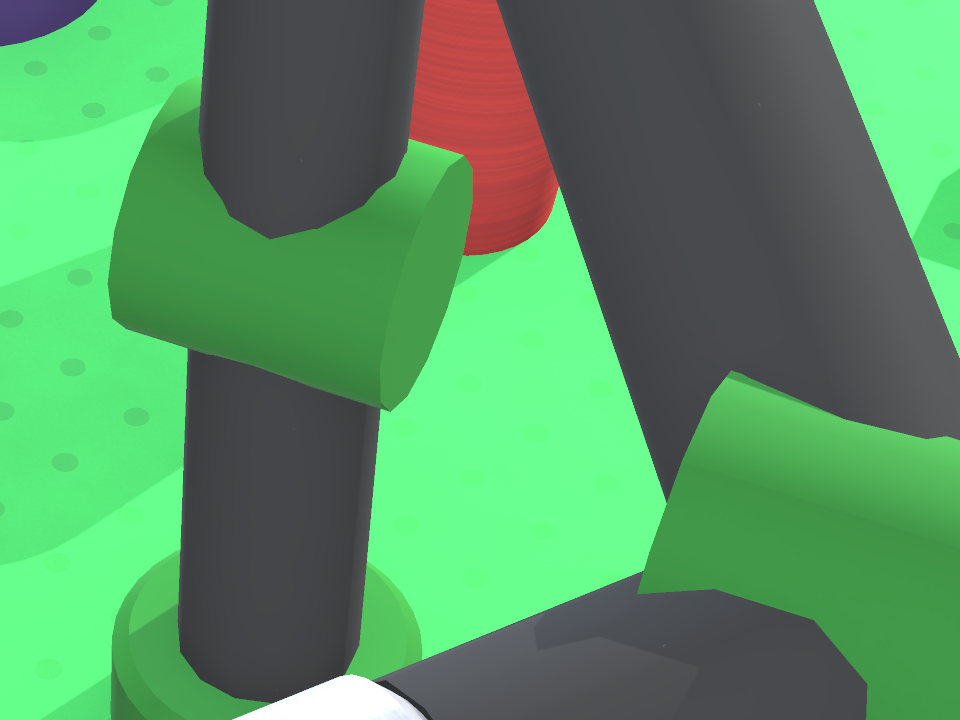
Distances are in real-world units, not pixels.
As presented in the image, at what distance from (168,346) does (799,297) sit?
0.52 meters

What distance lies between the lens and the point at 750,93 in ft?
1.61

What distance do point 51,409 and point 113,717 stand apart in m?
0.12

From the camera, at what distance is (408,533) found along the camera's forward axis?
93.2 cm

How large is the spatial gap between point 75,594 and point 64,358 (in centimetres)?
8.7

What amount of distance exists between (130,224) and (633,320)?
0.28m

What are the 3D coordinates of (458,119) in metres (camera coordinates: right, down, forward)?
(-0.006, -0.066, 0.969)

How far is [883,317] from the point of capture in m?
0.47

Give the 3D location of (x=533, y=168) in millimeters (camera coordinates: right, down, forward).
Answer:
(15, -54, 992)

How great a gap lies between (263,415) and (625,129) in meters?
0.29

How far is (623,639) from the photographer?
433 millimetres

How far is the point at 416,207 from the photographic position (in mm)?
738

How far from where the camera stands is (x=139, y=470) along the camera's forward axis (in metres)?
0.94

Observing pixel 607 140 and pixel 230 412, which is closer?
pixel 607 140

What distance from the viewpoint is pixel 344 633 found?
2.748ft

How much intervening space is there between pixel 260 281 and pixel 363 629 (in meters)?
0.14

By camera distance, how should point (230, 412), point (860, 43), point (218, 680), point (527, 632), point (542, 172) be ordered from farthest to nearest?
point (860, 43) > point (542, 172) > point (218, 680) > point (230, 412) > point (527, 632)

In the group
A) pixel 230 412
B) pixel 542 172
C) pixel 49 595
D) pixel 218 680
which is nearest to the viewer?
pixel 230 412

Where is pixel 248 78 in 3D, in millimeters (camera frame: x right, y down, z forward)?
(-47, -57, 718)

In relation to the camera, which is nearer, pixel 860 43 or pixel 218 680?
pixel 218 680

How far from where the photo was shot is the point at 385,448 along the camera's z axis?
95.4 cm

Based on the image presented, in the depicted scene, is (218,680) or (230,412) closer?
(230,412)

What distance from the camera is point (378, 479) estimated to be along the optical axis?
94.6 centimetres
